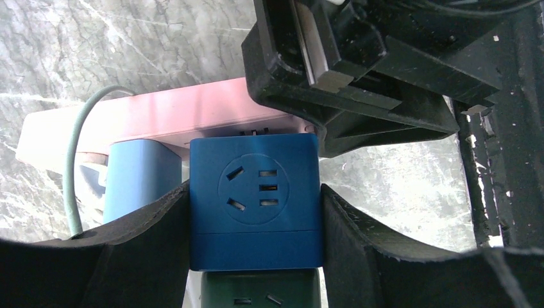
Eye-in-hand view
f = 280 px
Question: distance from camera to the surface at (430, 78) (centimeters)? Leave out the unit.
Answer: 8.0

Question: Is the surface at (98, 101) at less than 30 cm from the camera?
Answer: Yep

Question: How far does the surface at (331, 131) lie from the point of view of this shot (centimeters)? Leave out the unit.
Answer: 13.8

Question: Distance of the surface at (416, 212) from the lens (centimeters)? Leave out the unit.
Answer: 22.4

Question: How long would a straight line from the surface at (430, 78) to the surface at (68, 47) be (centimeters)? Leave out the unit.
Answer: 27.5

